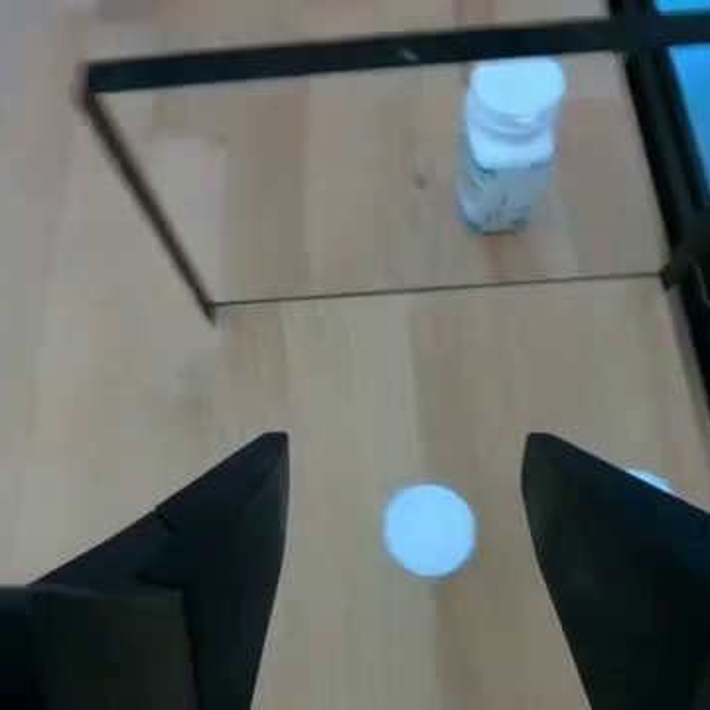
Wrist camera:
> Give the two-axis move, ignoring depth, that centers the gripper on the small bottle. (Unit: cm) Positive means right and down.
(+6.0, -6.9)
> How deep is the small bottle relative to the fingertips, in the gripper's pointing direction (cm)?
19.8
